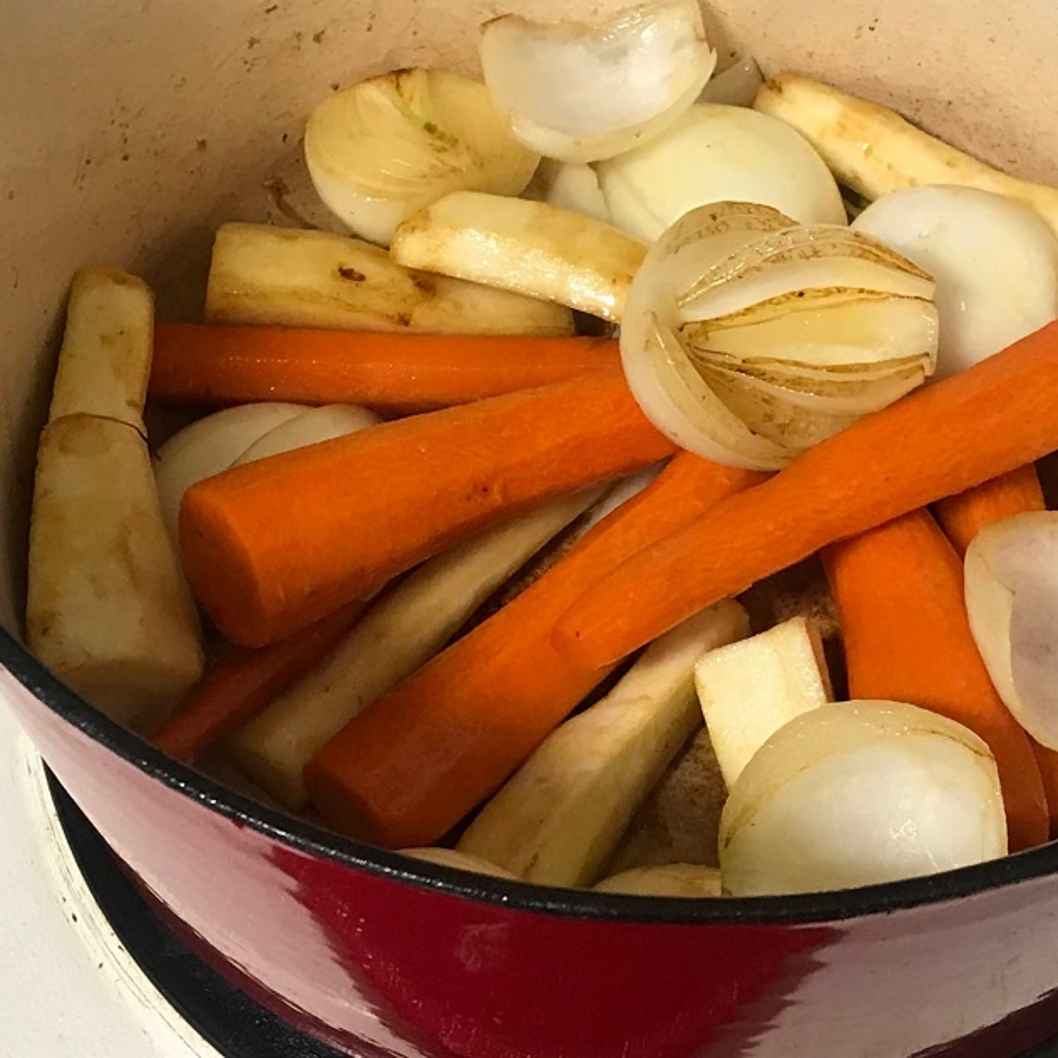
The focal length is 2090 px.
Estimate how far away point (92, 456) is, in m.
0.448
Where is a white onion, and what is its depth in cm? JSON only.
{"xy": [861, 801], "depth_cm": 39.4}
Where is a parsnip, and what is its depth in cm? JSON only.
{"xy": [929, 159], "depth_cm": 51.9}
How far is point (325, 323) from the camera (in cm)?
49.8
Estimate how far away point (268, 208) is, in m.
0.536
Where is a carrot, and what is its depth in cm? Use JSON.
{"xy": [871, 479], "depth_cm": 45.8}
